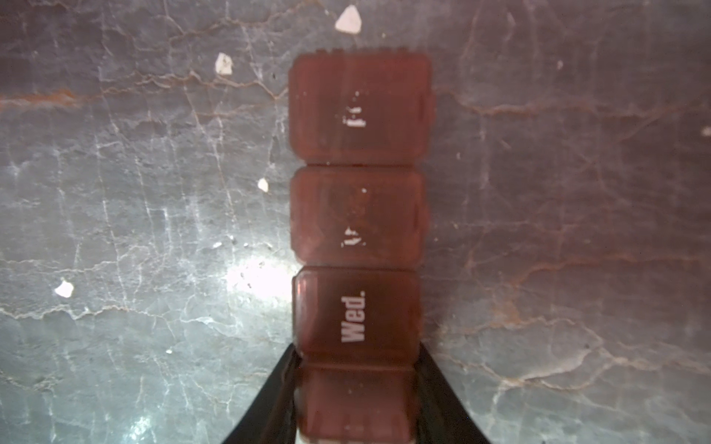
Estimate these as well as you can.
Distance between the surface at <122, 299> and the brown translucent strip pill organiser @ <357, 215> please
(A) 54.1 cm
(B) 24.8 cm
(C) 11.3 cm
C
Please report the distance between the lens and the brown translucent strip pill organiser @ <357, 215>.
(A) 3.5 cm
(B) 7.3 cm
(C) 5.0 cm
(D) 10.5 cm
B
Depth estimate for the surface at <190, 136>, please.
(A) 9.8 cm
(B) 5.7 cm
A
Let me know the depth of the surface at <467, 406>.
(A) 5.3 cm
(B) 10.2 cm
B
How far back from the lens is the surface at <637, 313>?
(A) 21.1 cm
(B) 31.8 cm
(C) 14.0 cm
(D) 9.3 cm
D
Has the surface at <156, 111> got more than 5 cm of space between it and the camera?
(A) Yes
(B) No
A
